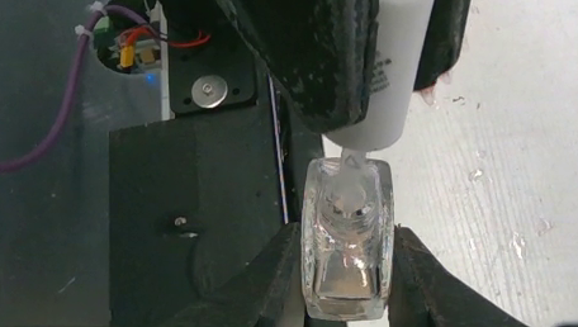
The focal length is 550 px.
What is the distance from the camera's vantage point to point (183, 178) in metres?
0.435

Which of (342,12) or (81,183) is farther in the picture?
(81,183)

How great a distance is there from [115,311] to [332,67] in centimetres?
37.6

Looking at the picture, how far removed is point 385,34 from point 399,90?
0.012m

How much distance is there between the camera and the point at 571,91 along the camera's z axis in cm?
39.4

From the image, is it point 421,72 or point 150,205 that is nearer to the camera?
point 421,72

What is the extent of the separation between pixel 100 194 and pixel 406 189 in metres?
0.237

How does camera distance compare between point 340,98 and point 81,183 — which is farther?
point 81,183

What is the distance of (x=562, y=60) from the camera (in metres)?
0.404

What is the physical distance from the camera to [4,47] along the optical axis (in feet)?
1.705

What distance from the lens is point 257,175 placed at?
425 mm

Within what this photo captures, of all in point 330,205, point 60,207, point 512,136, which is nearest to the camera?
point 330,205

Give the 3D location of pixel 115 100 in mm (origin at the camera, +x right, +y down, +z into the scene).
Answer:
(-141, -52, 476)

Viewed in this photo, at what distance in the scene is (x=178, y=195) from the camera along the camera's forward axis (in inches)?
16.97

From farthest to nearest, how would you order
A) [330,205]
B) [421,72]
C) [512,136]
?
[512,136] > [330,205] > [421,72]

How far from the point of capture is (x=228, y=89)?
44.8cm

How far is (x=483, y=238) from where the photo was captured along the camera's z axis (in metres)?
0.371

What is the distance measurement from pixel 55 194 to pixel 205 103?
13.9 cm

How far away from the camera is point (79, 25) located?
49.5 centimetres

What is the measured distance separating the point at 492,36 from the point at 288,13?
1.281 ft

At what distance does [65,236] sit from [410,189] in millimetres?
265

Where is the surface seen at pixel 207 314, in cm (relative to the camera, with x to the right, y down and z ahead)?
(-1.2, 2.4, 8.7)

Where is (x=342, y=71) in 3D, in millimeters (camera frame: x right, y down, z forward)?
(8, -13, 78)
